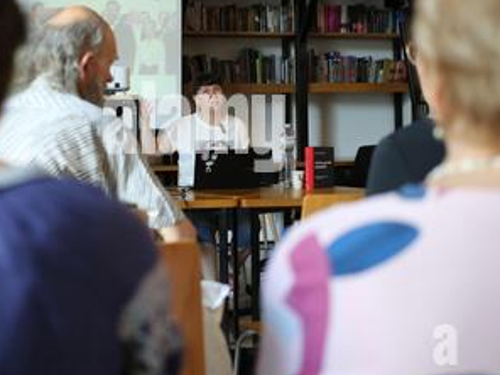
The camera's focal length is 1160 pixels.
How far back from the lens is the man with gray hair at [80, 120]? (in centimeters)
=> Its depth is about 347.1 cm.
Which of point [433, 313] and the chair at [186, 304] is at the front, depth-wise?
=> It's point [433, 313].
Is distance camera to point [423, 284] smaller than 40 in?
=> no
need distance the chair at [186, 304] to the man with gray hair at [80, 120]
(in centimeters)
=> They're about 89.0 cm apart.
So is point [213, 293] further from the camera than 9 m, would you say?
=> no
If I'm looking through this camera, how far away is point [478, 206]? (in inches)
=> 90.2 in.
